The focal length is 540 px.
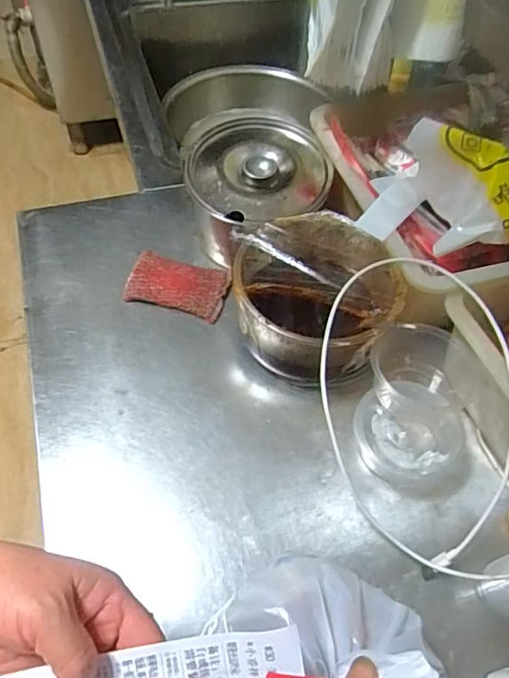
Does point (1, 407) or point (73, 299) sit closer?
point (73, 299)

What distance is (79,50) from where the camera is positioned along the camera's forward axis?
174.2 cm

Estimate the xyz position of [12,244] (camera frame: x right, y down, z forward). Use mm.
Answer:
(-779, -303, 1737)

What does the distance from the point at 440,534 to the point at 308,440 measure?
151 millimetres

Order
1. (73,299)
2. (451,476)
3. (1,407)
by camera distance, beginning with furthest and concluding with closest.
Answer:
(1,407) > (73,299) > (451,476)

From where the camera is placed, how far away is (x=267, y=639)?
287 mm

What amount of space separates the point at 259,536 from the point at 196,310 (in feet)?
0.884

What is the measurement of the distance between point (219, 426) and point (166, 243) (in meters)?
0.270

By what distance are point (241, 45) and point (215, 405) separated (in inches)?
40.32

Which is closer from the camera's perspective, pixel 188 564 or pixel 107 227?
pixel 188 564

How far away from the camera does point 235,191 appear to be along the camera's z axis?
638mm

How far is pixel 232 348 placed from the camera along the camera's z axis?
23.92 inches

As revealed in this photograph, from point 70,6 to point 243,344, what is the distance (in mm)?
1528

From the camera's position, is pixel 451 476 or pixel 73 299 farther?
pixel 73 299

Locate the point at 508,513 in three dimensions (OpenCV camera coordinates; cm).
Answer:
(24.5, 16.8, 51.4)

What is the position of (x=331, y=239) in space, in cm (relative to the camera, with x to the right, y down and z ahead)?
(8.6, -11.2, 59.9)

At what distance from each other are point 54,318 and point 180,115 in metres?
0.661

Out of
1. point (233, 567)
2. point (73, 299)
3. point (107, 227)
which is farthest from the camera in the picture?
point (107, 227)

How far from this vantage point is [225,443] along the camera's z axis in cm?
54.6

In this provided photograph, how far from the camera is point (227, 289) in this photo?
654mm

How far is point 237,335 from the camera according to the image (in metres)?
0.617

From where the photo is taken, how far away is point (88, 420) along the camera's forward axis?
0.556 metres

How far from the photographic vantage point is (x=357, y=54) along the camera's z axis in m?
0.573
